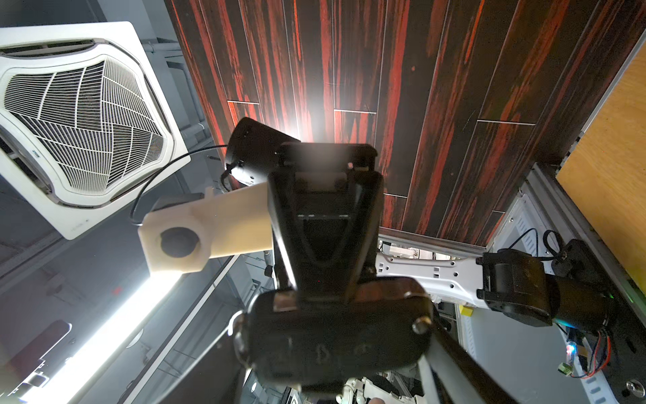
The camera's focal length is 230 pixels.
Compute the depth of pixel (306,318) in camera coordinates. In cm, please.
It's roughly 7.0 cm from the lens.
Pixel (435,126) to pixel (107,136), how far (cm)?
roughly 199.4 cm
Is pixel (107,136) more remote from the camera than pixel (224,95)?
yep
